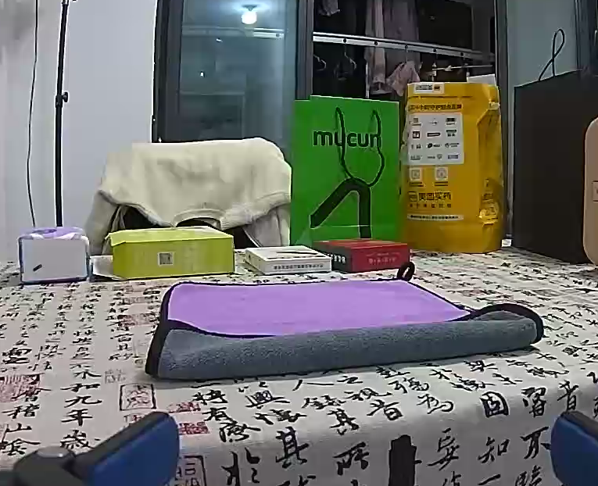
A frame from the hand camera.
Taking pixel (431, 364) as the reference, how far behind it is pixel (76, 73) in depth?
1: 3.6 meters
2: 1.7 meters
2

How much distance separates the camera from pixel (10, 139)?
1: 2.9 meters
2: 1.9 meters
2

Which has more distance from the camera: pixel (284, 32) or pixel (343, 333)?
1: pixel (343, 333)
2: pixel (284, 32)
2

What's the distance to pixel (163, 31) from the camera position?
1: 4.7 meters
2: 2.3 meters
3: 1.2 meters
2

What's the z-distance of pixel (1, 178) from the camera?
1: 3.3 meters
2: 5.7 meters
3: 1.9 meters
3

